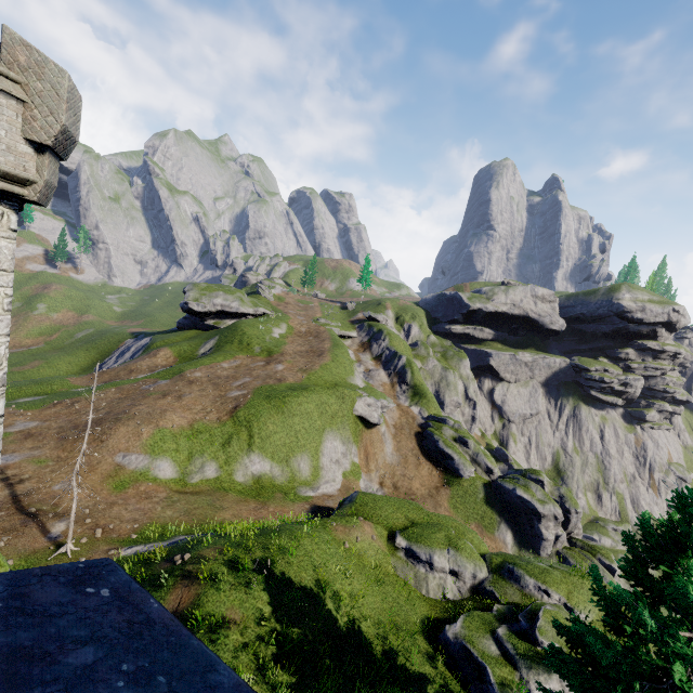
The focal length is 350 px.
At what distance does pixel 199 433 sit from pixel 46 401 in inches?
587

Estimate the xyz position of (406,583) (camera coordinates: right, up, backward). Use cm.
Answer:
(322, -1267, -1856)

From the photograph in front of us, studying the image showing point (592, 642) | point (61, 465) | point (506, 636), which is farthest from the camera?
point (61, 465)

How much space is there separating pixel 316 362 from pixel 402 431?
1270cm

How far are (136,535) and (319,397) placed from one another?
57.5ft

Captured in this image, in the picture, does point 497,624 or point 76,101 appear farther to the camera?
point 497,624

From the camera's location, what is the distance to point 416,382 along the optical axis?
4628 centimetres

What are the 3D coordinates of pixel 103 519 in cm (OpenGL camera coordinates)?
(-1322, -939, -1884)

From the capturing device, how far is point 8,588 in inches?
58.4

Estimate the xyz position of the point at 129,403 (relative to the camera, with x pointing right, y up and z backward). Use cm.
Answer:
(-1819, -476, -2903)

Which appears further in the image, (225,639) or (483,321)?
(483,321)

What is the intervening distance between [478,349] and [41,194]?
66.2 metres

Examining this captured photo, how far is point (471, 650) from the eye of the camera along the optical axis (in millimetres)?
14328

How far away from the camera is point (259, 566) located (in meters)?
14.7

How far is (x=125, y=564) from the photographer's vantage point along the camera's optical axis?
14703mm

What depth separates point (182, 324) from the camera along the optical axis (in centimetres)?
5762

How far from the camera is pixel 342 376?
41.5m

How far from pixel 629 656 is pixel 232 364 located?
37079 millimetres

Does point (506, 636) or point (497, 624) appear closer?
point (506, 636)

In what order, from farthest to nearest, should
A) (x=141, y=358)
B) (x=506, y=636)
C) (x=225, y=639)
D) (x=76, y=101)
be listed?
1. (x=141, y=358)
2. (x=506, y=636)
3. (x=225, y=639)
4. (x=76, y=101)

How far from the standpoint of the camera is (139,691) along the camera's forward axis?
1255 mm

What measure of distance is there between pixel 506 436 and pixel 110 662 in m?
68.6

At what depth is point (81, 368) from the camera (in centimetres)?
5422
